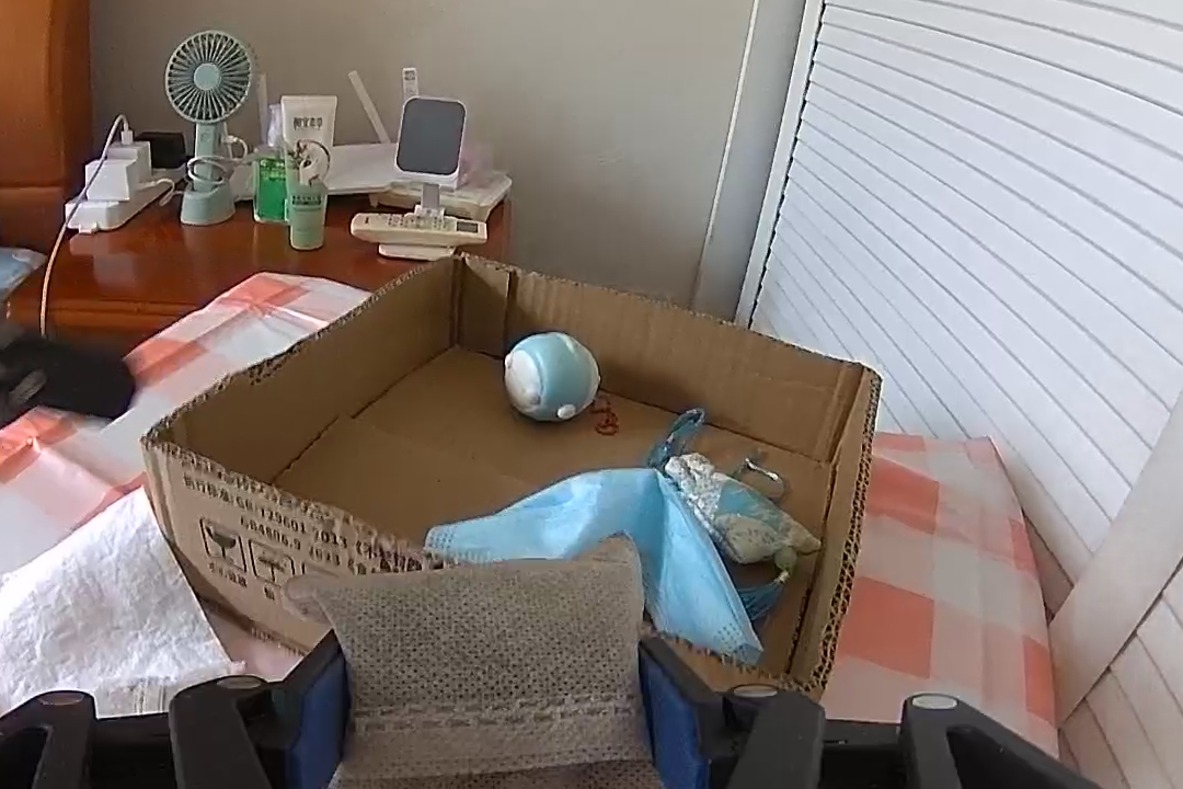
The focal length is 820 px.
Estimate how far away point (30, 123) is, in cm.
73.1
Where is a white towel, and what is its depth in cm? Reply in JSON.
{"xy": [80, 642], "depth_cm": 28.1}
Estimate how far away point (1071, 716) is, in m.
0.335
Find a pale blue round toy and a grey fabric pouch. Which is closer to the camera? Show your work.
Pale blue round toy: pixel (551, 377), depth ≈ 40.8 cm
Grey fabric pouch: pixel (496, 675), depth ≈ 13.4 cm
Compare the depths: 13.4 < 40.8
Closer to the camera: grey fabric pouch
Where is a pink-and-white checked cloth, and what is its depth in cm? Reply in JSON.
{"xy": [945, 587], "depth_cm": 36.6}
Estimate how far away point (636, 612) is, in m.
0.144
